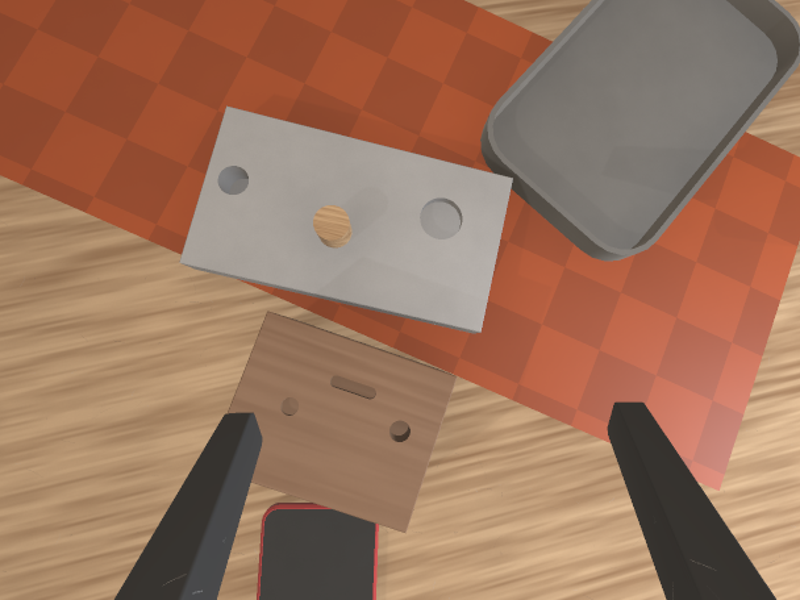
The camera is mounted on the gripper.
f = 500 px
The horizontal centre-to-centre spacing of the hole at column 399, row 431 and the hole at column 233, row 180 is 17.4 cm.
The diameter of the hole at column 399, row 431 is 1.0 cm.
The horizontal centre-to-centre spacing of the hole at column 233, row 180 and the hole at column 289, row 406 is 13.7 cm.
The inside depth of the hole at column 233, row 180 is 2.4 cm.
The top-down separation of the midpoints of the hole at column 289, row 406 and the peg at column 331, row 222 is 10.0 cm.
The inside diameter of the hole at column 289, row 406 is 0.9 cm.
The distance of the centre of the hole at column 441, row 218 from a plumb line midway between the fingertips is 10.2 cm.
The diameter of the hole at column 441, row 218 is 2.7 cm.
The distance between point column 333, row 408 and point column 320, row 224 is 10.2 cm.
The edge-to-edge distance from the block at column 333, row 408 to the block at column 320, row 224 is 1.7 cm.
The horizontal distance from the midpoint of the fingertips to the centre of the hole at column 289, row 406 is 6.0 cm.
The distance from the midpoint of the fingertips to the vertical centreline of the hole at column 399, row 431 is 2.2 cm.
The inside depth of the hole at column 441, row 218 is 0.8 cm.
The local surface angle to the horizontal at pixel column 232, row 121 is 0 degrees.
